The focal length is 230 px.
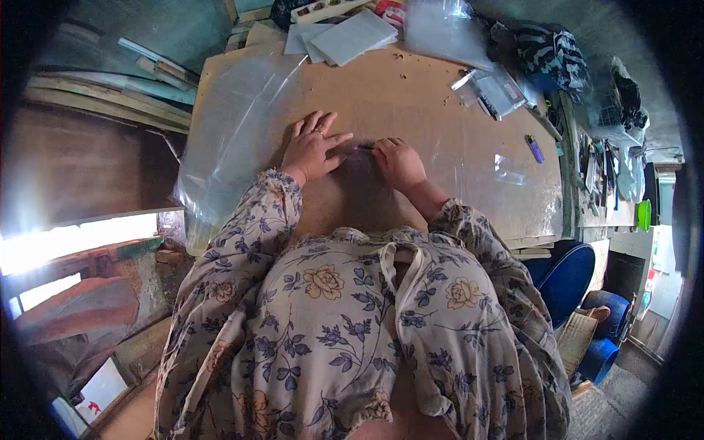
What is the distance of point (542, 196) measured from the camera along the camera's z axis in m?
0.436

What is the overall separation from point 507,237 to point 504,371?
431mm

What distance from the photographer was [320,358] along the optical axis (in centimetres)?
14.0

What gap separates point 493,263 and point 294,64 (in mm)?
547

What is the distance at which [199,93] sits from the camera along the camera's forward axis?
1.359 ft

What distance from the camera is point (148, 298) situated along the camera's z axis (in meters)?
1.117

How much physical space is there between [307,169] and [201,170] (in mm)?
245

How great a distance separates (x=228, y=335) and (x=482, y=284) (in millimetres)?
234

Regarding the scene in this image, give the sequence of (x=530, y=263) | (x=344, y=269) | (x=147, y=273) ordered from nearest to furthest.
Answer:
1. (x=344, y=269)
2. (x=530, y=263)
3. (x=147, y=273)

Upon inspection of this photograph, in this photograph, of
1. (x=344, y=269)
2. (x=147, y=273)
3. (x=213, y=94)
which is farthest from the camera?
(x=147, y=273)

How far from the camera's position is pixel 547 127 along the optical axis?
0.422 meters

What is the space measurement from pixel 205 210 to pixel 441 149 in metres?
0.518

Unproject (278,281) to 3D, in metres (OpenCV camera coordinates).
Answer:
(-0.062, 0.058, 0.201)

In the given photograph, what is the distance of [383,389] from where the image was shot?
0.128 metres

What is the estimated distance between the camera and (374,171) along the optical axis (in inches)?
16.98

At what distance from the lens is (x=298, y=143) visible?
1.307ft

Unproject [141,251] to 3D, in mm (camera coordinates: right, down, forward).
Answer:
(-1422, 224, 1086)

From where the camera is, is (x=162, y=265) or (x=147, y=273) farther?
(x=162, y=265)

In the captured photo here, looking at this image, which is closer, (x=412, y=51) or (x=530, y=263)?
(x=412, y=51)

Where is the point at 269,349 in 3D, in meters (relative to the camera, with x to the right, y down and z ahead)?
(-0.055, 0.096, 0.140)

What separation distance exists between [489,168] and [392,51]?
36.1 centimetres

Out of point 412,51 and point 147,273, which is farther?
point 147,273

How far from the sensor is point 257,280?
0.796 ft
